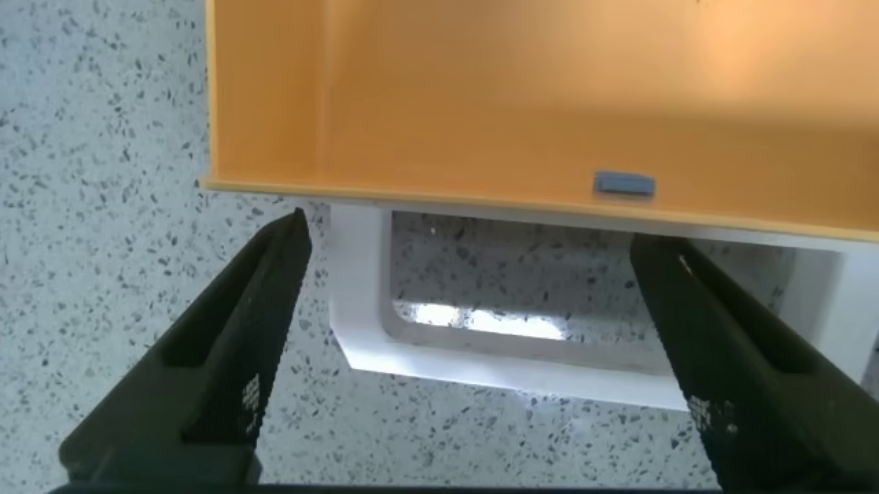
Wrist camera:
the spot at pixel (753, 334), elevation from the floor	0.075 meters
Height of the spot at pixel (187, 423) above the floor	0.106 meters
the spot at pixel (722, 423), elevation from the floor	0.079 meters
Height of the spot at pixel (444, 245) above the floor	0.000 meters
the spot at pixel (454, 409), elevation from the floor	0.000 meters
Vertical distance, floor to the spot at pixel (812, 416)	0.093 meters
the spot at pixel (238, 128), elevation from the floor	0.044 meters
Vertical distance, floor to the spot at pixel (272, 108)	0.028 meters
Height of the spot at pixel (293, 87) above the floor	0.016 meters
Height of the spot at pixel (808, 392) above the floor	0.089 meters
